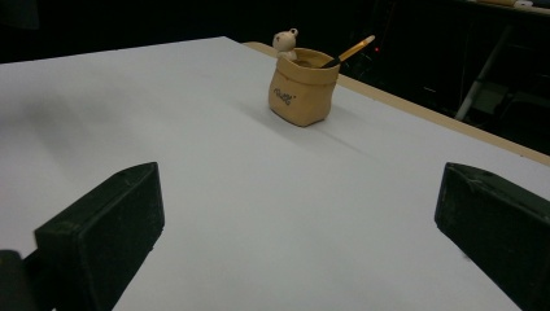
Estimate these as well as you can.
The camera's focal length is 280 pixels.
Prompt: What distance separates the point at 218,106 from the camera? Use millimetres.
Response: Roughly 382 mm.

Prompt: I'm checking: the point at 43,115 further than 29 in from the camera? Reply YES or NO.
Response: NO

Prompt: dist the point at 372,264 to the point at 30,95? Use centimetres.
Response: I get 44.5 cm.

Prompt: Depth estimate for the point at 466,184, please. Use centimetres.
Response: 7.8 cm or so.

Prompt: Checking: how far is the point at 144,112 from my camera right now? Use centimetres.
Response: 35.3 cm from the camera.

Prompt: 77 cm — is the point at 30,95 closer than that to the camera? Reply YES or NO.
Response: YES

